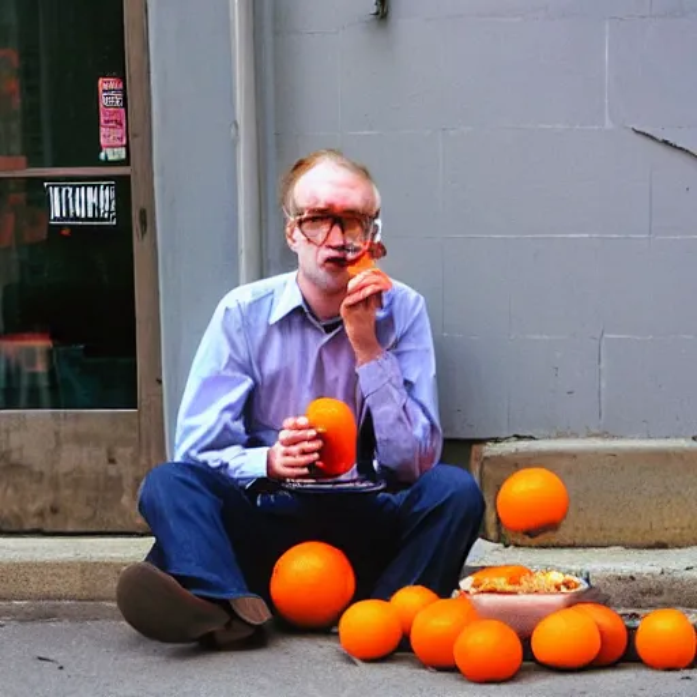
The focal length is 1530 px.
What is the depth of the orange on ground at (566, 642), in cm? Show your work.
Opposite edges: (530, 639), (601, 639)
Actual size ~ 16.7 cm
Apparent size = 601 - 530 = 71 px
Distance = focal length * actual size / apparent size = 1530 * 16.7 / 71 = 359.9 cm
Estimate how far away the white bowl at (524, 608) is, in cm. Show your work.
Opposite edges: (477, 614), (594, 596)
Actual size ~ 29.0 cm
Apparent size = sqrt((594 - 477)**2 + (614 - 596)**2) = 118 px
Distance = focal length * actual size / apparent size = 1530 * 29.0 / 118 = 376.0 cm
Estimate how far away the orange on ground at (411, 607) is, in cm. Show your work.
Opposite edges: (436, 594), (403, 633)
Actual size ~ 13.1 cm
Apparent size = sqrt((436 - 403)**2 + (633 - 594)**2) = 51 px
Distance = focal length * actual size / apparent size = 1530 * 13.1 / 51 = 393.0 cm
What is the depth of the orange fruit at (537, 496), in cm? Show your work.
Opposite edges: (496, 501), (569, 501)
Actual size ~ 18.5 cm
Apparent size = 569 - 496 = 73 px
Distance = focal length * actual size / apparent size = 1530 * 18.5 / 73 = 387.7 cm
